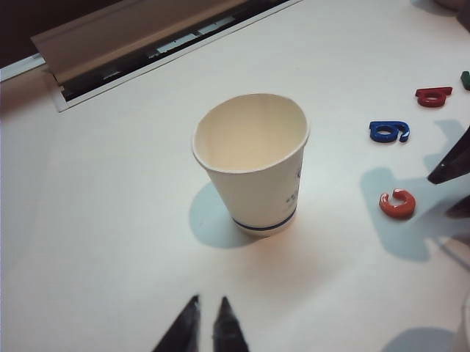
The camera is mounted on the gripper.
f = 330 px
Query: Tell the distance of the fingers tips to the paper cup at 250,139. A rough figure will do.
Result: About 163 mm from the paper cup at 250,139.
